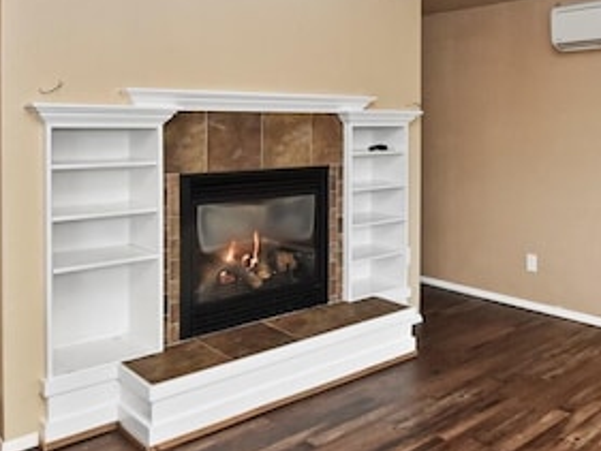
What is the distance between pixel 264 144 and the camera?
3.91 meters

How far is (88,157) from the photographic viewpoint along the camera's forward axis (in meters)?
3.65

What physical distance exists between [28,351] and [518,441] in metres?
2.28

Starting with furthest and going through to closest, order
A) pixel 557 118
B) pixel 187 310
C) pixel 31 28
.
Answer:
pixel 557 118 → pixel 187 310 → pixel 31 28

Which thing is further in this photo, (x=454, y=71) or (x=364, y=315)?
(x=454, y=71)

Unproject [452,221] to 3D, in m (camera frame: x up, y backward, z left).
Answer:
(0.04, -5.67, -1.34)

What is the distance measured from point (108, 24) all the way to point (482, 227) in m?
3.31

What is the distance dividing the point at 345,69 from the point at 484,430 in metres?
2.35

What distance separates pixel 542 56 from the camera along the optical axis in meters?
4.73

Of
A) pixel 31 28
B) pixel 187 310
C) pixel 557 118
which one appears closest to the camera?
pixel 31 28

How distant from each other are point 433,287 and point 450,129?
4.67 ft

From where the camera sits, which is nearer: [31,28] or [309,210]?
[31,28]

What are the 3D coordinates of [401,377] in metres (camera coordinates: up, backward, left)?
(-0.88, -3.85, -0.60)

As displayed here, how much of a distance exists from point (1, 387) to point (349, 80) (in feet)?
8.22

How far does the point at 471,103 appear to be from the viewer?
5.35 meters

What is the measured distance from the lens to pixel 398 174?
4.64m

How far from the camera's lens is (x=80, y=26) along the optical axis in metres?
3.28

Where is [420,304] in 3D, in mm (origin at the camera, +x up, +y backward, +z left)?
(-631, -5238, -974)

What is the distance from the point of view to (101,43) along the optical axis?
3343 mm

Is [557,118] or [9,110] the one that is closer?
[9,110]

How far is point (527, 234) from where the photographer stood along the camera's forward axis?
5.00 meters

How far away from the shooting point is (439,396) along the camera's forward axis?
3.54 metres

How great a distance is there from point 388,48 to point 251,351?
2.21 m
